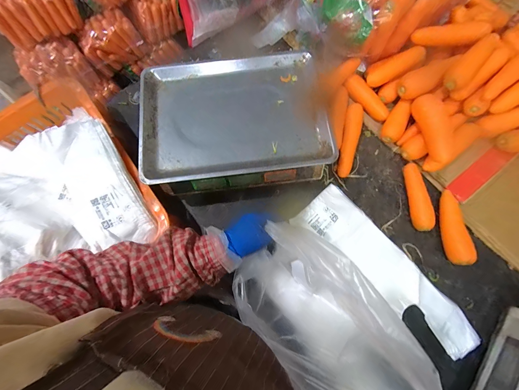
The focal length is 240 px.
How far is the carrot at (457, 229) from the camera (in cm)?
45.6
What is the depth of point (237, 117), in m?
0.442
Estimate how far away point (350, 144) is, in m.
0.495
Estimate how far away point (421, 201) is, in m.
0.470
